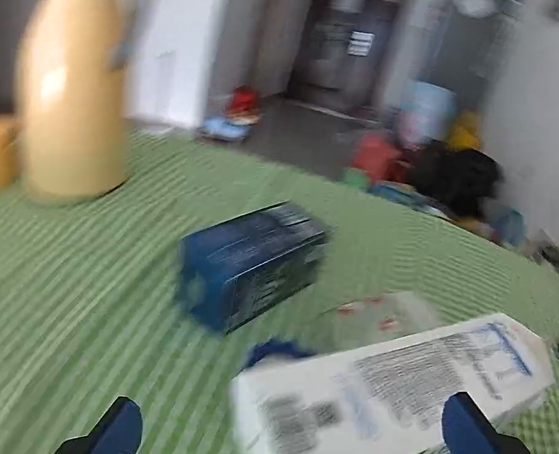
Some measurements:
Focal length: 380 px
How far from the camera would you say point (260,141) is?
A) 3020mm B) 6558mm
A

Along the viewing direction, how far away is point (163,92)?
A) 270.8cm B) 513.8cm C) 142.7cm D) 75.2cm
A

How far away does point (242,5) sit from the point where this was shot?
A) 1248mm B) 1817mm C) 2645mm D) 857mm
C

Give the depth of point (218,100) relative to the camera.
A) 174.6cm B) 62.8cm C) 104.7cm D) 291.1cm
D

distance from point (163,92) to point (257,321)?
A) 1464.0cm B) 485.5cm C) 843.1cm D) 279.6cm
D

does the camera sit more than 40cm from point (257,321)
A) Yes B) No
B

